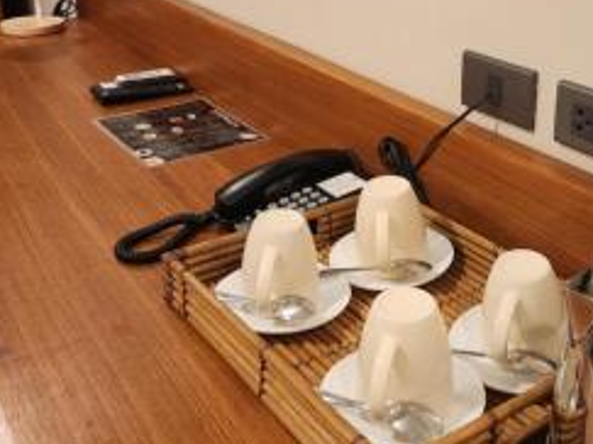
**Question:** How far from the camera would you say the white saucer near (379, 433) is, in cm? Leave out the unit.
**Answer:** 73.3

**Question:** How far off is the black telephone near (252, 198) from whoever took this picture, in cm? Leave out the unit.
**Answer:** 106.9

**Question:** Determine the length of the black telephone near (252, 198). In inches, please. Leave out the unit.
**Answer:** 11.5

